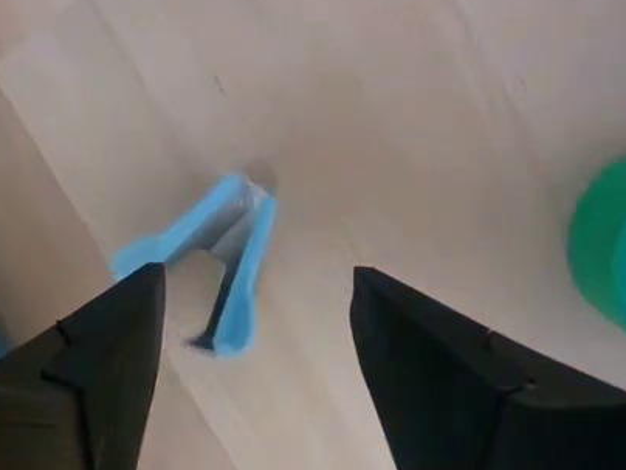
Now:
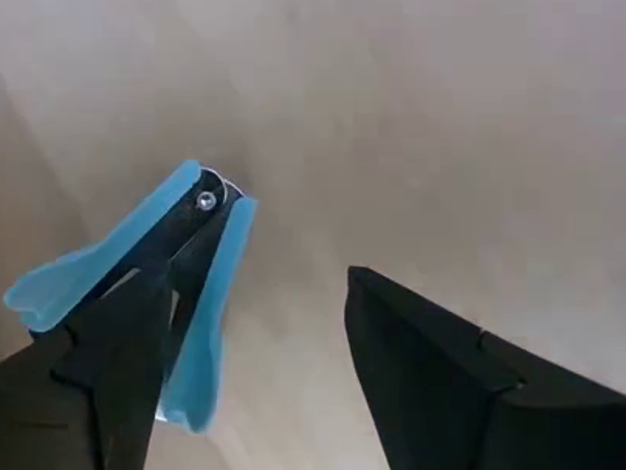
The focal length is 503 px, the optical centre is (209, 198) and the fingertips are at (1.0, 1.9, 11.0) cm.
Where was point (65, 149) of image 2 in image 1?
[75, 184]
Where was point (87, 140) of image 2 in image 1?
[92, 179]
